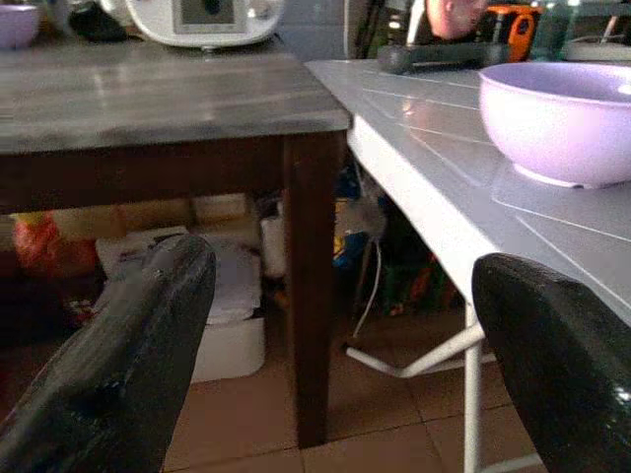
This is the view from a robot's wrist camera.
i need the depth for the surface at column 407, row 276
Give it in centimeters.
Approximately 96.3 centimeters.
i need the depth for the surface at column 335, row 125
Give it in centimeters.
Approximately 41.1 centimeters.
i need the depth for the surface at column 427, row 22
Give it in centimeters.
Approximately 66.0 centimeters.
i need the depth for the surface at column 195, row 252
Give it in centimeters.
Approximately 8.9 centimeters.
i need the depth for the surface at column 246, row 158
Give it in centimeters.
Approximately 42.2 centimeters.
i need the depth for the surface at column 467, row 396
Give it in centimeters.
Approximately 63.6 centimeters.
